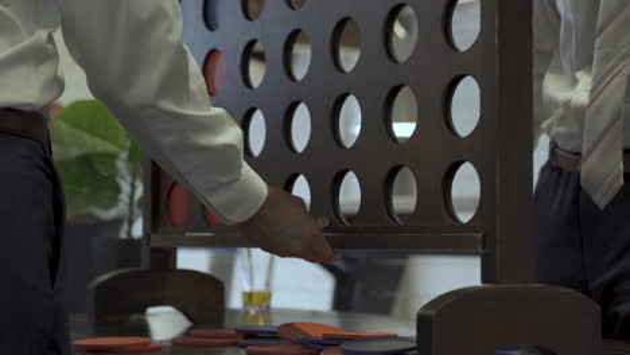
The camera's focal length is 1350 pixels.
### How long would the red game disc located at 112,343 be if I held it up to a ruler?
A: 0.12 meters
B: 0.05 meters
C: 0.08 meters
A

